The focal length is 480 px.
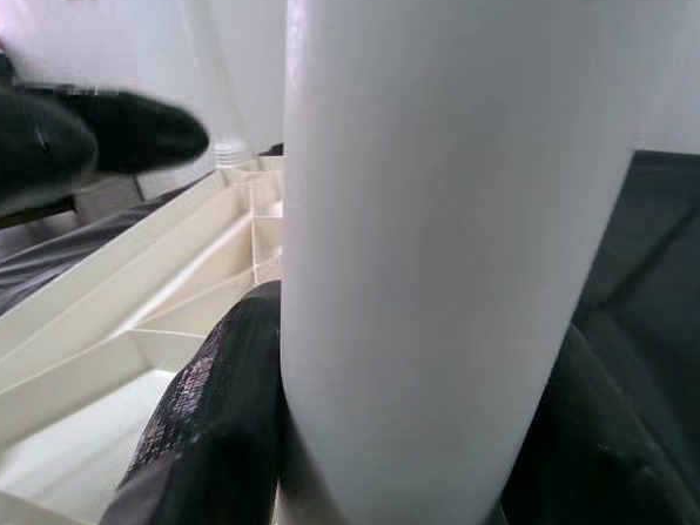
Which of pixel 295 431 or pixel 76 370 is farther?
pixel 76 370

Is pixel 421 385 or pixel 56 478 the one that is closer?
pixel 421 385

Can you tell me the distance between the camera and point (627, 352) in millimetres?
278

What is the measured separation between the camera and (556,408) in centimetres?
5.9

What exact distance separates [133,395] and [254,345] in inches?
11.51

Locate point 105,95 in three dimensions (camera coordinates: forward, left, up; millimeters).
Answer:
(176, 92, 63)

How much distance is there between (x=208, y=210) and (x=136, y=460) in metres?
0.490

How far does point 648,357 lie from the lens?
27.2 cm

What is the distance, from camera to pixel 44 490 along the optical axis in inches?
9.53

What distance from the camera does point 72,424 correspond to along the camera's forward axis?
294mm

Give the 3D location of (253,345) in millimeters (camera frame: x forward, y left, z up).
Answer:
(65, 13, -11)

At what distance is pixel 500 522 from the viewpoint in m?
0.064

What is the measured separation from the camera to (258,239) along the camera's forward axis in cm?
43.5

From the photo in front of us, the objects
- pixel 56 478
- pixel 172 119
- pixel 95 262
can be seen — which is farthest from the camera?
pixel 95 262

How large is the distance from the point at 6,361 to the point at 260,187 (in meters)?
0.323

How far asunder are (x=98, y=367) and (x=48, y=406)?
0.036 meters

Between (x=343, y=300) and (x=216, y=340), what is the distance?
2.3cm

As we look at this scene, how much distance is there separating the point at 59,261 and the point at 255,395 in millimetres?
548

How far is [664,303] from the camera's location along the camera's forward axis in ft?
1.038

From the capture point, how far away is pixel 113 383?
32.4cm

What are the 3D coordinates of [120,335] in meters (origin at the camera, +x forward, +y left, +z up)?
(0.323, 0.158, -0.050)

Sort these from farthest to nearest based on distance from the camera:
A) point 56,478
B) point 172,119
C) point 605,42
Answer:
point 56,478 > point 172,119 > point 605,42

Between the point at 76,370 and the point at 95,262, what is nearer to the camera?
the point at 76,370
